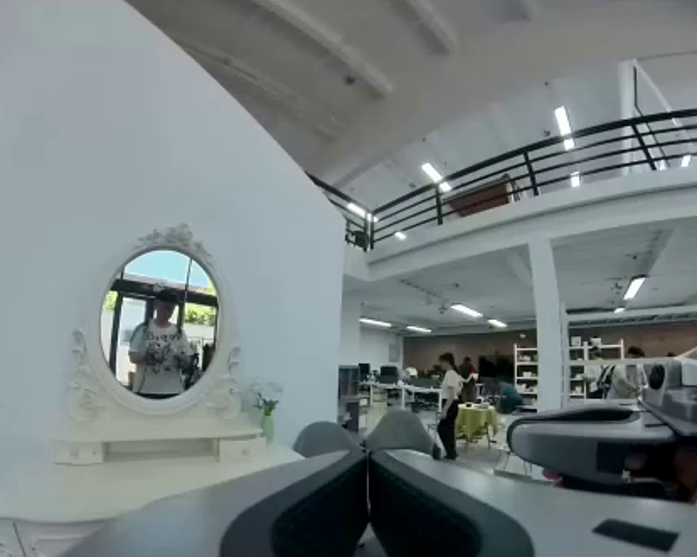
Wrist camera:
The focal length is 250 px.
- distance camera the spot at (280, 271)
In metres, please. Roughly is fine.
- Maybe 1.27 m.
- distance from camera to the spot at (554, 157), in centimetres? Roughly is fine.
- The spot at (554, 157) sits about 281 cm away.
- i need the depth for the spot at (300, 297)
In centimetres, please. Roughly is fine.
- About 133 cm from the camera.
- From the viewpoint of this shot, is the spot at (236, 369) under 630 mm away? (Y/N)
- N
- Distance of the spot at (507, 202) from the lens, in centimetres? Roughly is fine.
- It's about 299 cm away.
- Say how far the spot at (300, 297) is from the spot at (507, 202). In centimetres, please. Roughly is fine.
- Close to 305 cm.
